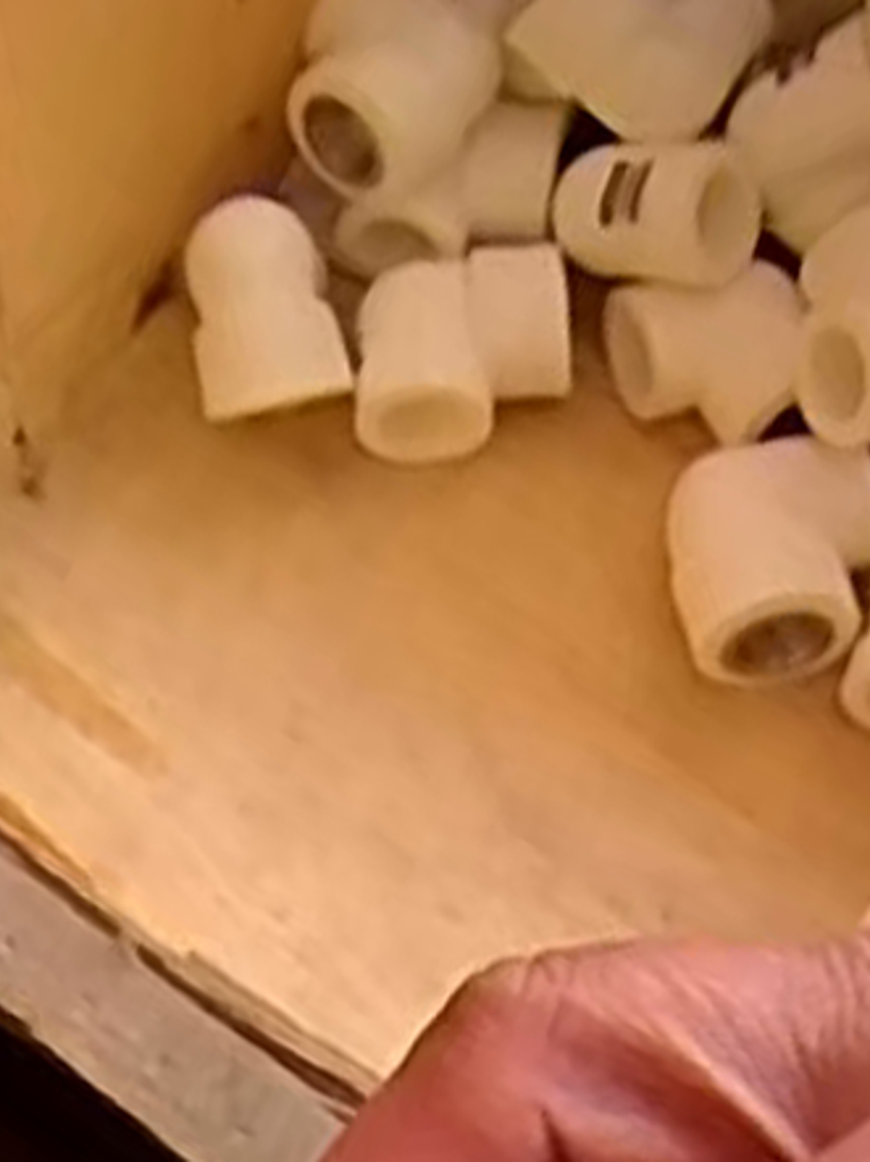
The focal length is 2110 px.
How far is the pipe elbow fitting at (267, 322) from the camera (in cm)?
56.1
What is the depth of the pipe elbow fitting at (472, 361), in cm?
56.4
